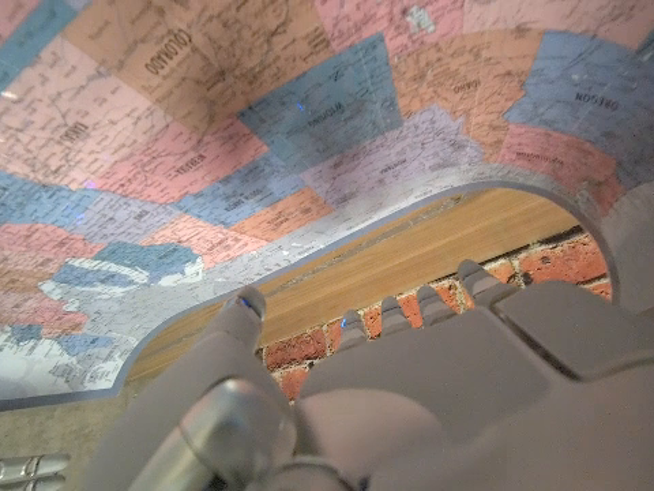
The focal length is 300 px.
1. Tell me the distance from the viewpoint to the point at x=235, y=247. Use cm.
27.5 centimetres or so.
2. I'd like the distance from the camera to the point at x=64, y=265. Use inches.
The point at x=64, y=265 sits about 9.7 inches away.
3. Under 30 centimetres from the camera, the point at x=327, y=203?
Yes
